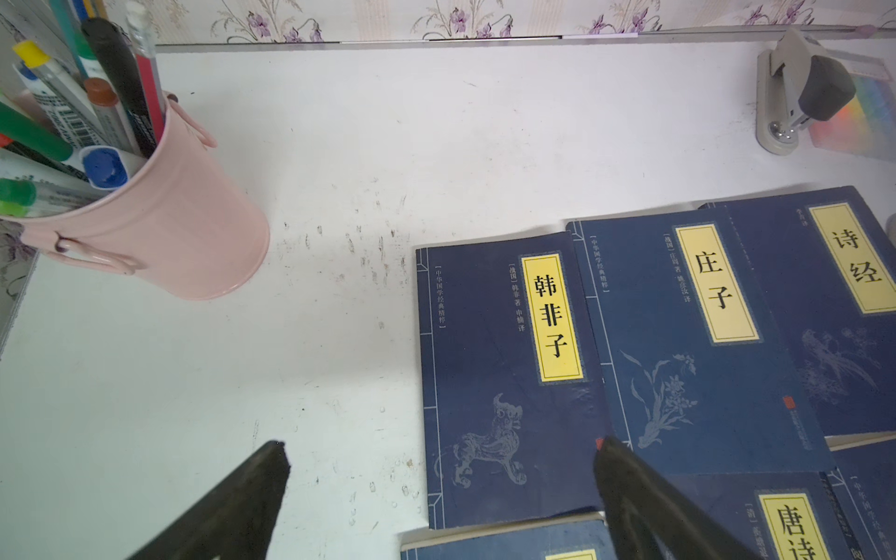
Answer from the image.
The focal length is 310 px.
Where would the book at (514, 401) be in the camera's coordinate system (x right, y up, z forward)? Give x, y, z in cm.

(5.0, -8.2, 22.0)

